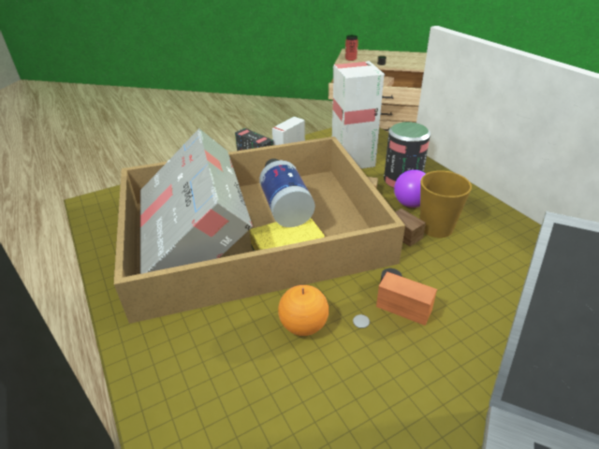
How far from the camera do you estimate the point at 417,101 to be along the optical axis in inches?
88.01

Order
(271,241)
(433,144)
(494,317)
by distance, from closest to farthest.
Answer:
(494,317) → (271,241) → (433,144)

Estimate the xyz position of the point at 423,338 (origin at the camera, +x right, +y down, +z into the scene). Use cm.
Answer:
(16.0, 14.7, 56.9)

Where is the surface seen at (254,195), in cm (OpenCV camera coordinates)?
(-8.6, -5.6, 83.6)

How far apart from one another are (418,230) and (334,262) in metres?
0.16

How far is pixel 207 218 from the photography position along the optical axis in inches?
22.37

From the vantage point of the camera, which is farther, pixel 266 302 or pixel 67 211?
pixel 67 211

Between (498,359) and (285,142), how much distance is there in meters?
0.53

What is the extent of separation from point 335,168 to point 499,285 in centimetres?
37.3

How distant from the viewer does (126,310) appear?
0.58 m

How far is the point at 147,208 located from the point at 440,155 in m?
0.80

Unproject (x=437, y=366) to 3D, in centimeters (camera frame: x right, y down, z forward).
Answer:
(16.8, 17.2, 53.6)

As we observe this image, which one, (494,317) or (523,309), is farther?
(494,317)

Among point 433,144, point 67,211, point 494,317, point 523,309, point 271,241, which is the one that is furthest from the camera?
point 433,144

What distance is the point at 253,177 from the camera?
857 mm

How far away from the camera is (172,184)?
26.95 inches

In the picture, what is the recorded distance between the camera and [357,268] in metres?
0.66

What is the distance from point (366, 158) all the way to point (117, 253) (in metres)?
0.52

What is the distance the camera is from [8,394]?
60.0 cm

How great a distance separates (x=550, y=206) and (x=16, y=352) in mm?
1037

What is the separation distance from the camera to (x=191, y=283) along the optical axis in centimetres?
58.7

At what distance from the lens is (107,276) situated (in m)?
0.67
